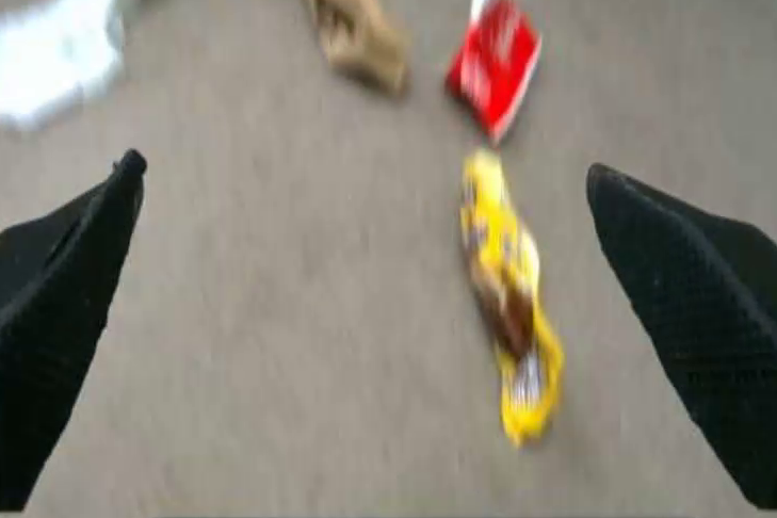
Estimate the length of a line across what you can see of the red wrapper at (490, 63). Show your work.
Real span ~ 8.3 cm
Endpoints: (460, 48), (529, 82)
Apparent span = sqrt((529 - 460)**2 + (82 - 48)**2) = 77 px
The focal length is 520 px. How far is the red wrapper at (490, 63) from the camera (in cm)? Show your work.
Depth = focal length * real span / apparent span = 520 * 8.3 / 77 = 56.1 cm
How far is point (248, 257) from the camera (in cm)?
38.5
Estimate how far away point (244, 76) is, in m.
0.496
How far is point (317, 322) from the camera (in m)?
0.365
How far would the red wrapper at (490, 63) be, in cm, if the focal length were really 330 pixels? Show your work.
Depth = focal length * real span / apparent span = 330 * 8.3 / 77 = 35.6 cm
